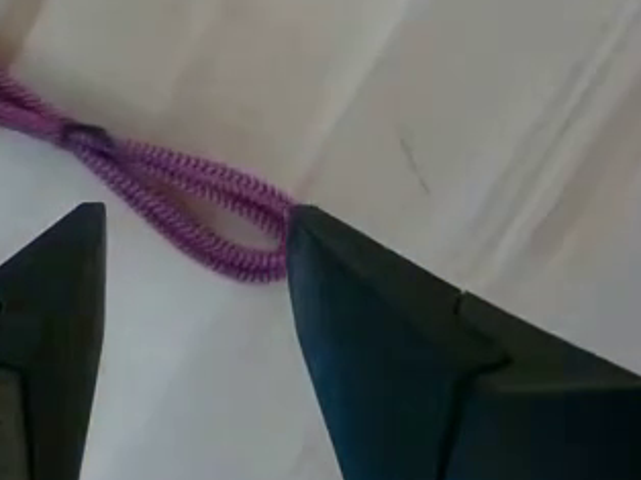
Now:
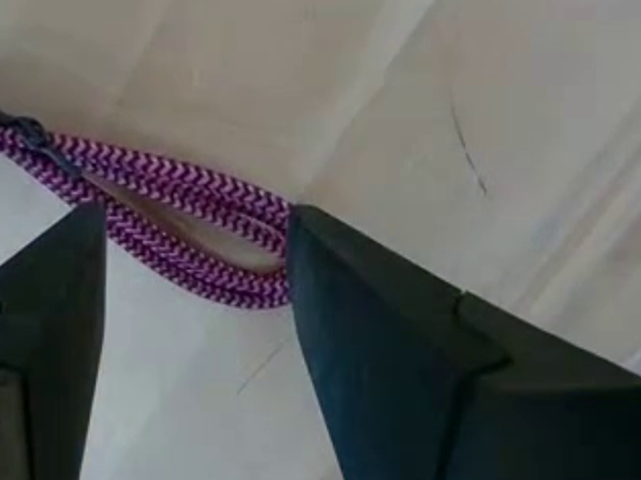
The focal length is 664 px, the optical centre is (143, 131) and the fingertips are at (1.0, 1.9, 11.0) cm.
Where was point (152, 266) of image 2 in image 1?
[178, 246]
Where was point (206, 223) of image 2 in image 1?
[221, 209]
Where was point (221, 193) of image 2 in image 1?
[235, 185]
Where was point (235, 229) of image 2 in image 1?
[245, 215]
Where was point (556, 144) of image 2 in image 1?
[478, 153]
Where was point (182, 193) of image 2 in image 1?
[204, 184]
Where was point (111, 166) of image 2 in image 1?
[152, 162]
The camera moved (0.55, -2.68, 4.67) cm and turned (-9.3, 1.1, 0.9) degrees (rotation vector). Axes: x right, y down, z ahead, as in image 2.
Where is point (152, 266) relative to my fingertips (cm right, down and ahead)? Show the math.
Same point in image 1: (178, 246)
Lens distortion: small
Without the rotation = (178, 246) rotated by (9.3, -1.1, -0.9) degrees = (166, 137)
Shift in y = 137 - 266 = -129 px
Pixels from centre = 137 - 131 = 6 px
Depth = (focal length * move down - pixels from centre * move ahead) / shift = (664 * (-2.68) - 6 * 4.67) / (-129) = (-1779.52 - 28.02) / (-129) = -1807.54 / (-129) = 14.0 cm
Right of the camera = (x - centre x) * depth / focal length = (152 - 143) * 14.0 / 664 = 0.2 cm
Down from the camera = (y - centre y) * depth / focal length = (266 - 131) * 14.0 / 664 = 2.8 cm
Offset = (right, down, depth) - fingertips = (0.2, 2.8, 14.0) - (1.0, 1.9, 11.0) = (-0.8, 0.9, 3.0) cm
Would closing now pinch that exact spot? no
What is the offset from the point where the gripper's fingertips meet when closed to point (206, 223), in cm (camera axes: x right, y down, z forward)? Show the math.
Same point in image 1: (221, 209)
Lens distortion: small
Without the rotation = (221, 209) rotated by (9.3, -1.1, -0.9) degrees = (208, 100)
Shift in y = 100 - 223 = -123 px
Pixels from centre = 100 - 131 = -31 px
Depth = (focal length * move down - pixels from centre * move ahead) / shift = (664 * (-2.68) - (-31) * 4.67) / (-123) = (-1779.52 - (-144.77)) / (-123) = -1634.75 / (-123) = 13.3 cm
Right of the camera = (x - centre x) * depth / focal length = (206 - 143) * 13.3 / 664 = 1.3 cm
Down from the camera = (y - centre y) * depth / focal length = (223 - 131) * 13.3 / 664 = 1.8 cm
Offset = (right, down, depth) - fingertips = (1.3, 1.8, 13.3) - (1.0, 1.9, 11.0) = (0.3, -0.1, 2.3) cm
Would closing now pinch that exact spot? no
